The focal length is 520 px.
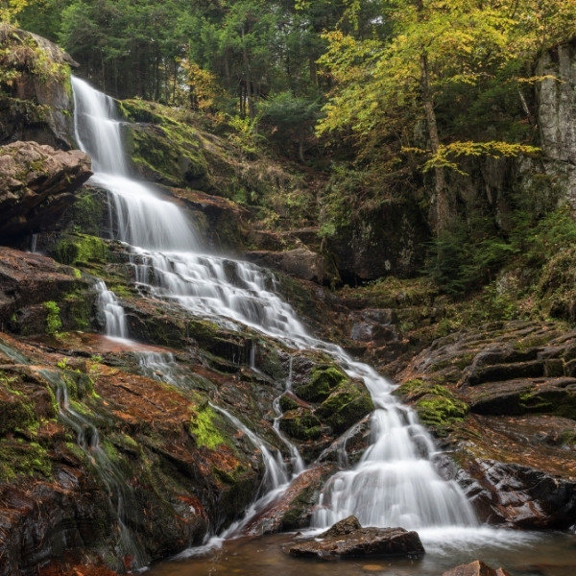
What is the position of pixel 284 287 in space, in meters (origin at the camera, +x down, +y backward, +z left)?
(-0.01, -15.47, 0.10)

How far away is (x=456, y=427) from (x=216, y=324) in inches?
209

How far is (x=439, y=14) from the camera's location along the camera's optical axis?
1491 cm

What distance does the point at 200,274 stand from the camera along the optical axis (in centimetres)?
1434

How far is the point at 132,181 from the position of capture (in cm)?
1841

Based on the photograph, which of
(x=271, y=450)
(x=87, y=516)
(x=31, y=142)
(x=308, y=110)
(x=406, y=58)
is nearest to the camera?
(x=87, y=516)

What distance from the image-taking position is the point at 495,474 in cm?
702

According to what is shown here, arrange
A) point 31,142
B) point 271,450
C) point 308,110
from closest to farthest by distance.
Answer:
point 271,450, point 31,142, point 308,110

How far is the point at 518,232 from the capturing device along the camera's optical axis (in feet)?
49.0

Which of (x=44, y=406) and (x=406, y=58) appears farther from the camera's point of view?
(x=406, y=58)

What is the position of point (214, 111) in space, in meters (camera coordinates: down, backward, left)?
(-9.10, -27.08, 3.79)

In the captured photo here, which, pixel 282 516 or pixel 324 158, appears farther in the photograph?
pixel 324 158

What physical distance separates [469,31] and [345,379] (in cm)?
1078

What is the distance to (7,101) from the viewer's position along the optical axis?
15.1m

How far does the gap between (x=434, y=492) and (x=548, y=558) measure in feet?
5.93

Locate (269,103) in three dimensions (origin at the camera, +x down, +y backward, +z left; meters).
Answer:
(-7.88, -22.38, 0.80)

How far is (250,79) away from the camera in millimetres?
24672

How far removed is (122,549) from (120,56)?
26.1m

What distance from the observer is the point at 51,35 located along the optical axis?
2678 cm

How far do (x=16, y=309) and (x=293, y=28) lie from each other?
67.5 feet

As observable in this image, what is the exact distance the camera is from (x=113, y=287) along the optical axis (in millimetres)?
11289

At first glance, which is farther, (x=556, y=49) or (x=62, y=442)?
(x=556, y=49)

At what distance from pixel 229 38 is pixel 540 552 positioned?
898 inches
